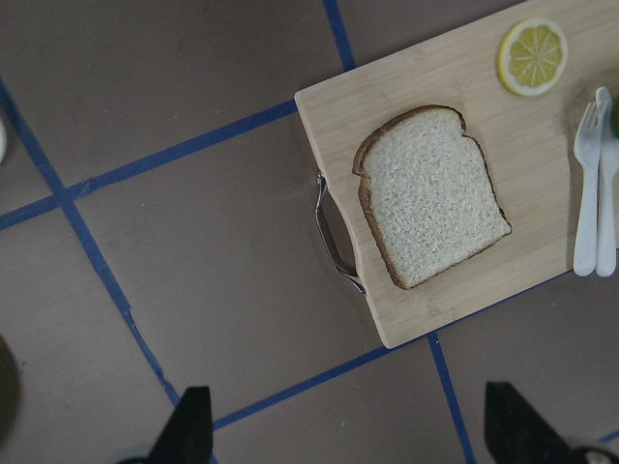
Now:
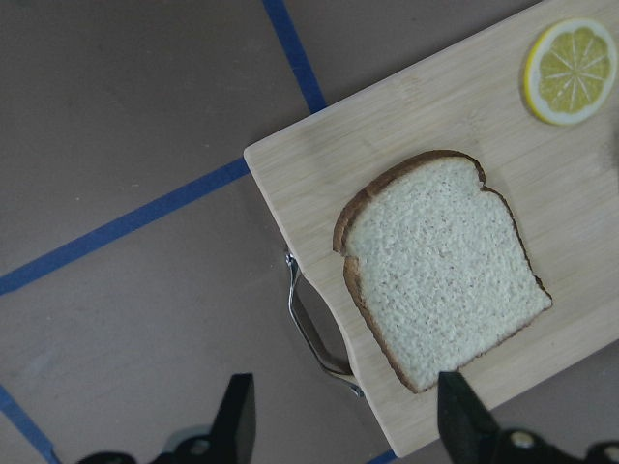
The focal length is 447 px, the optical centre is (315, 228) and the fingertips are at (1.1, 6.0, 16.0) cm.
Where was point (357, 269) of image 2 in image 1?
[369, 185]
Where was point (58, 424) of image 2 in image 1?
[136, 290]
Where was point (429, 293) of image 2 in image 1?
[420, 211]
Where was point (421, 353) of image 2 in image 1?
[410, 258]
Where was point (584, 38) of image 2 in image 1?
[543, 32]
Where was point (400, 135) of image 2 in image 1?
[407, 92]
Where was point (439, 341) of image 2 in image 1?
[425, 250]
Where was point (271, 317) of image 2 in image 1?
[300, 225]
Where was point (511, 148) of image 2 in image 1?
[486, 109]
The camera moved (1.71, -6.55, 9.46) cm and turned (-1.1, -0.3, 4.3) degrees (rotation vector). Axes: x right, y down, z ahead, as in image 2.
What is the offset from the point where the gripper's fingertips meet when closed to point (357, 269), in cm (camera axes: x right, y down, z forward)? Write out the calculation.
Match in image 1: (369, 185)
Lens distortion: small
Corrected for the turn = (369, 185) rotated by (1.1, 0.3, -4.3) degrees = (368, 172)
Disparity in y = 172 - 269 = -97 px
Pixels from centre = 172 - 228 = -56 px
Depth = (focal length * move down - pixels from centre * move ahead) / disparity = (447 * (-6.55) - (-56) * 9.46) / (-97) = (-2927.85 - (-529.76)) / (-97) = -2398.09 / (-97) = 24.7 cm
Right of the camera = (x - centre x) * depth / focal length = (357 - 315) * 24.7 / 447 = 2.3 cm
Down from the camera = (y - centre y) * depth / focal length = (269 - 228) * 24.7 / 447 = 2.3 cm
From the fingertips = (right, down, depth) - fingertips = (2.3, 2.3, 24.7) - (1.1, 6.0, 16.0) = (1.2, -3.7, 8.7) cm
Is that point where the fingertips would close? no
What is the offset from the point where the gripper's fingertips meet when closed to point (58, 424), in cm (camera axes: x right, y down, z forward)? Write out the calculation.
Match in image 1: (136, 290)
Lens distortion: small
Corrected for the turn = (136, 290) rotated by (1.1, 0.3, -4.3) degrees = (144, 294)
Disparity in y = 294 - 424 = -130 px
Pixels from centre = 294 - 228 = 66 px
Depth = (focal length * move down - pixels from centre * move ahead) / disparity = (447 * (-6.55) - 66 * 9.46) / (-130) = (-2927.85 - 624.36) / (-130) = -3552.21 / (-130) = 27.3 cm
Right of the camera: about -15.8 cm
Down from the camera: about 12.1 cm
From the fingertips = (right, down, depth) - fingertips = (-15.8, 12.1, 27.3) - (1.1, 6.0, 16.0) = (-16.9, 6.1, 11.3) cm
Is that point where the fingertips would close? no
